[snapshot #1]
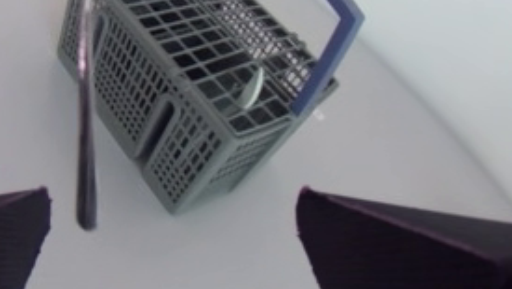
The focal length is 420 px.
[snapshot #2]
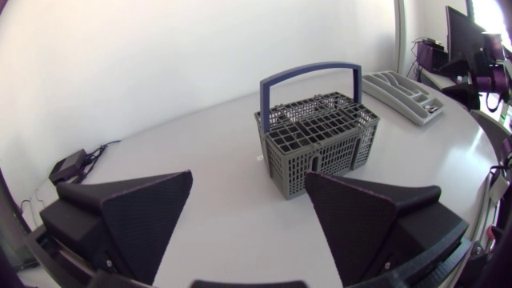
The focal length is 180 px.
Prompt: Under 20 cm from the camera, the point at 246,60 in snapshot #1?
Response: nope

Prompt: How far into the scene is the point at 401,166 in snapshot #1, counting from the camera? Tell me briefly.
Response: About 56.5 cm.

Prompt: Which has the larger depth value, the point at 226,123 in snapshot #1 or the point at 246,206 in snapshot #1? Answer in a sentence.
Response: My answer is the point at 246,206 in snapshot #1.

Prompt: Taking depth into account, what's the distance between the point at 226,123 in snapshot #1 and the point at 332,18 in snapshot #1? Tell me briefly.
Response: Straight line: 55.1 cm.

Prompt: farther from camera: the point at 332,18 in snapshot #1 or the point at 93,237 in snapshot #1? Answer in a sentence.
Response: The point at 332,18 in snapshot #1 is the farther one.

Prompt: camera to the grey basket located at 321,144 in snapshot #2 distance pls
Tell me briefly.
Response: Roughly 25.8 cm.

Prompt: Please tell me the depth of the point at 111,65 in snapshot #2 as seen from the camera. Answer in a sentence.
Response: The point at 111,65 in snapshot #2 sits about 51.5 cm away.

